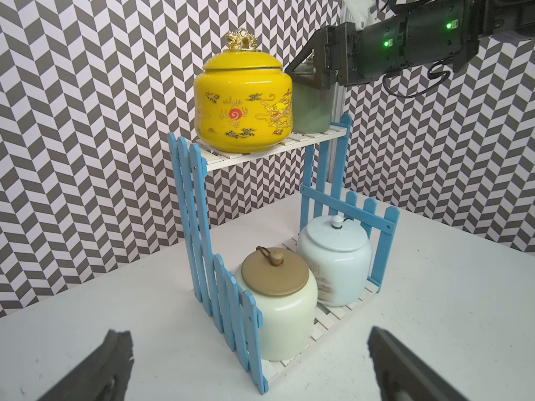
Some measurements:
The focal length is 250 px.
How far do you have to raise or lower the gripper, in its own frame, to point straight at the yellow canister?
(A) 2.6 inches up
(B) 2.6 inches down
(A)
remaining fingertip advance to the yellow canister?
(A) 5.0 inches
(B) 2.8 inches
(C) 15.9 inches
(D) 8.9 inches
(D)
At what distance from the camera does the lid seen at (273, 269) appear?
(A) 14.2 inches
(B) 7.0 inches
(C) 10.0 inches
(A)
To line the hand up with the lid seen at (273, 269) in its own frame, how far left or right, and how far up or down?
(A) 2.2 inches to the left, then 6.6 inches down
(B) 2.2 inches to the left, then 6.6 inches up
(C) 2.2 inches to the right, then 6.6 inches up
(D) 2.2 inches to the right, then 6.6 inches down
(D)
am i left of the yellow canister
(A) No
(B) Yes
(B)
